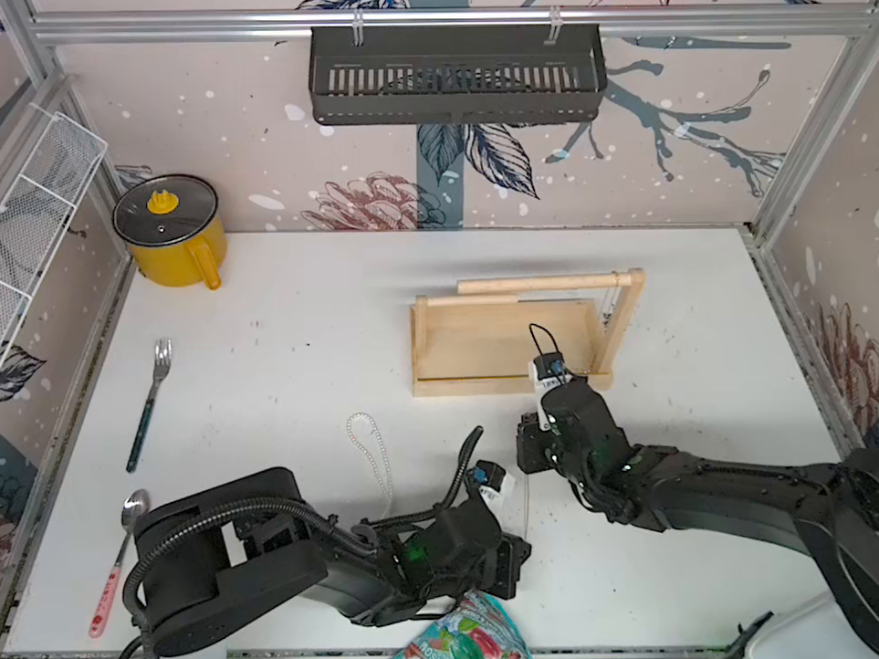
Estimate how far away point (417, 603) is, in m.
0.672
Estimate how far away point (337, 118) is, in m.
0.924
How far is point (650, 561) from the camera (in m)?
0.857
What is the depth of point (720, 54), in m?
1.012
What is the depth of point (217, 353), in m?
1.057
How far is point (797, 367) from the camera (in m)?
1.055
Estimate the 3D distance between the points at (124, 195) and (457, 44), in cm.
63.1
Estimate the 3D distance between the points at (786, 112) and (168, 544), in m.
1.092
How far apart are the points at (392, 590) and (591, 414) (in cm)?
26.9
